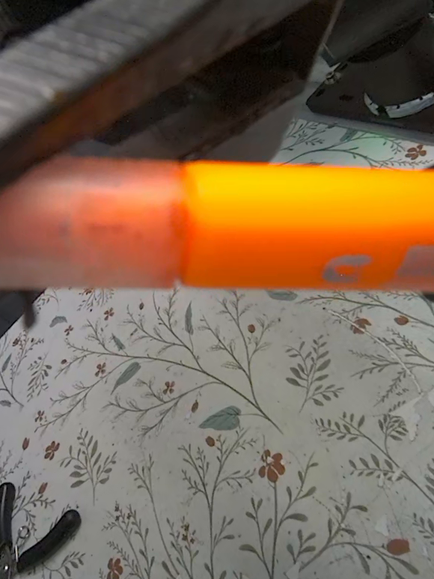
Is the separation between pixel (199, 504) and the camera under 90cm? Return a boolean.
true
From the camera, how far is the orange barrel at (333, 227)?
Estimated at 5.8cm.
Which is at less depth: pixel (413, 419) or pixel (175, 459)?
pixel (413, 419)
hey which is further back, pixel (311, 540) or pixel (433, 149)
Pixel (433, 149) is the farther one.
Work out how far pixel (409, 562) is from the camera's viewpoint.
Looks like 27.1cm.
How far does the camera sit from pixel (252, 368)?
Close to 38.0cm.
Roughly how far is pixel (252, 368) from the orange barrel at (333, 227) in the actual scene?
Around 32.8cm, point to point.
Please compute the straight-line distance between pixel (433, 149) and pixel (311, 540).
I'd say 28.1cm.
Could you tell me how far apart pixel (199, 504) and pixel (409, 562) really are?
12.6cm or so.
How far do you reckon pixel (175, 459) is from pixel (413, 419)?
Close to 15.7cm.
